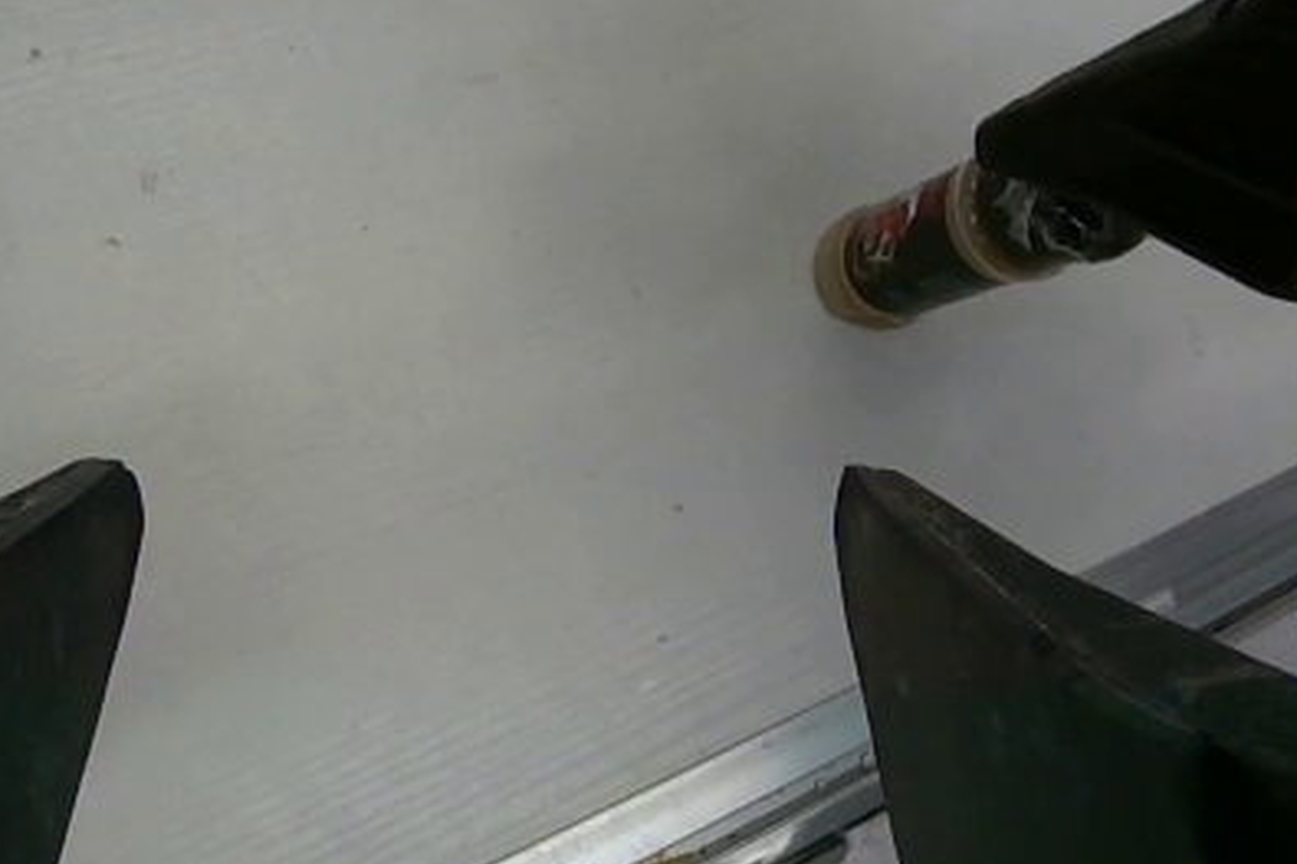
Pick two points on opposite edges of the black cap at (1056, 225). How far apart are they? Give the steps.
Physical span ≈ 3.6 cm
Edge pixels: (987, 207), (1133, 246)
Apparent span = sqrt((1133 - 987)^2 + (246 - 207)^2) = 151 px
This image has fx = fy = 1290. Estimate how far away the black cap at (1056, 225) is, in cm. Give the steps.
Depth = focal length * physical span / apparent span = 1290 * 3.6 / 151 = 30.8 cm
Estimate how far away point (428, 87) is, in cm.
37.9
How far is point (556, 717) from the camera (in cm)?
35.4
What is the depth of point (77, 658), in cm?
13.2
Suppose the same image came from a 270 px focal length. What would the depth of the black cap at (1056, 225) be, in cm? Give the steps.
Depth = focal length * physical span / apparent span = 270 * 3.6 / 151 = 6.4 cm
